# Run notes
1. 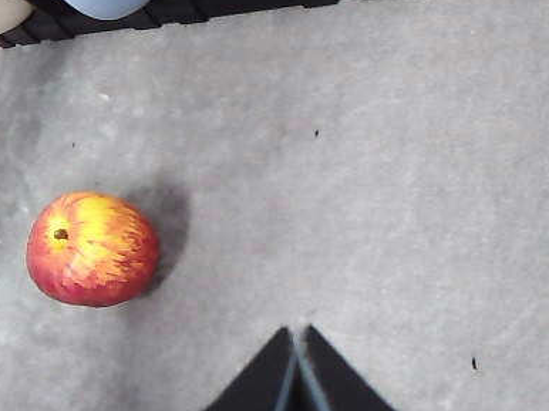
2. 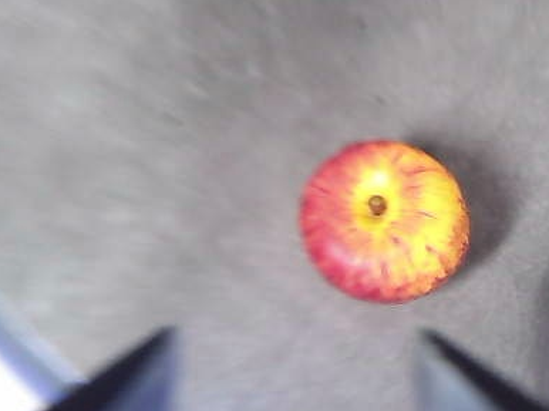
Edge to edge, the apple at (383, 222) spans 0.07 metres.
